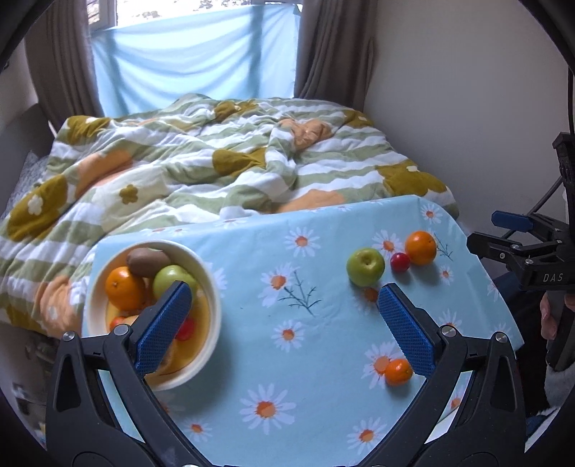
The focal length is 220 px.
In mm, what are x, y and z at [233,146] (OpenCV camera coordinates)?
(-201, -279, 799)

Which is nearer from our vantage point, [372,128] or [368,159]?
[368,159]

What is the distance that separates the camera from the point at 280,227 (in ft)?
1.146

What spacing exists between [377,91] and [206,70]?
1.041 meters

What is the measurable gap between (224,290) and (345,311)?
0.162m

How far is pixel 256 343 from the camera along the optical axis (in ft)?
0.768

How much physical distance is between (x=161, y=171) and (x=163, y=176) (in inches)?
0.83

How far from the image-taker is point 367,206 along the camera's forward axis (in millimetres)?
396

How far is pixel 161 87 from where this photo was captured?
3.449 ft

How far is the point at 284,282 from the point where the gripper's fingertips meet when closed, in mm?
167

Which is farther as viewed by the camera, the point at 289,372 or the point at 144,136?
the point at 144,136

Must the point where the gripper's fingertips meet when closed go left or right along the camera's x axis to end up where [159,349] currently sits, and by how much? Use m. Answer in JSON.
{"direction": "left", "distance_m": 0.053}

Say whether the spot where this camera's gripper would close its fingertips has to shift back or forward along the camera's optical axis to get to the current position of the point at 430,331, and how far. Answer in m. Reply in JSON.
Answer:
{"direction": "back", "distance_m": 0.065}

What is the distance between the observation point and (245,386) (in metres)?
0.198

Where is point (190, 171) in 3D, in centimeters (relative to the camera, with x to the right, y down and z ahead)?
(-30.3, -15.4, 64.8)

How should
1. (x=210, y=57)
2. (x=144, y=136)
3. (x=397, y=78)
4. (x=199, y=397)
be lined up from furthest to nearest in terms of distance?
(x=210, y=57)
(x=397, y=78)
(x=144, y=136)
(x=199, y=397)

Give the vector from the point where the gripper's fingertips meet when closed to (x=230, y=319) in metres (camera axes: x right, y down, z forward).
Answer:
(-0.069, 0.089, 0.120)

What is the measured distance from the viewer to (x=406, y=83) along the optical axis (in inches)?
32.75

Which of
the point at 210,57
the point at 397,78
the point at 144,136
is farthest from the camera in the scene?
the point at 210,57

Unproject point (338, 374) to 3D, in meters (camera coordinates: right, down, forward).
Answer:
(0.063, 0.187, 0.213)

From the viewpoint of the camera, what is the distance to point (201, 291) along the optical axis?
0.855 ft

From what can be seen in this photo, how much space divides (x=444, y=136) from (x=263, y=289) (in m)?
0.948

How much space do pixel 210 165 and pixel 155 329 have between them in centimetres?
65.4

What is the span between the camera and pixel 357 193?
61.9 cm

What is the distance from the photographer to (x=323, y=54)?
1016mm

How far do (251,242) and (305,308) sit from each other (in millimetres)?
125

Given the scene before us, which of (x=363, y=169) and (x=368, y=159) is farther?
(x=368, y=159)
